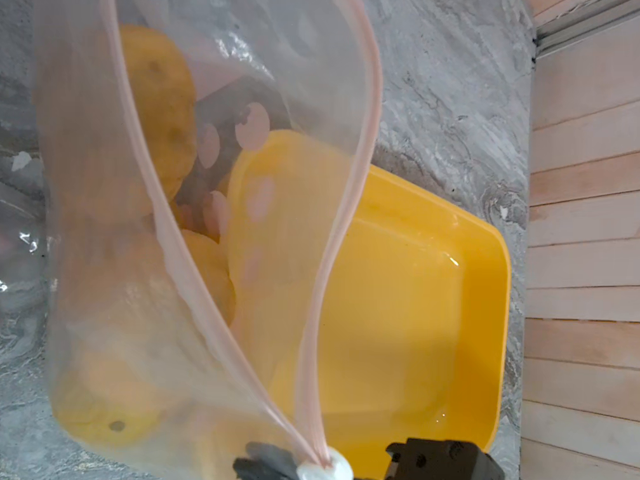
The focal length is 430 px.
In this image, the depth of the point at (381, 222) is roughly 17.4 in.
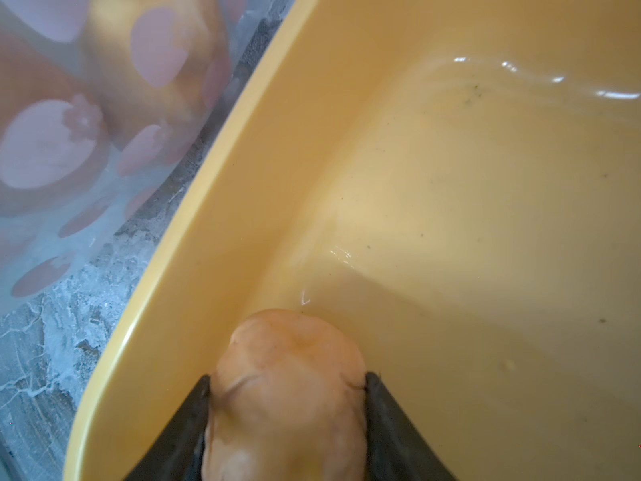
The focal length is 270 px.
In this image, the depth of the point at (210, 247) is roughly 3.7 in.
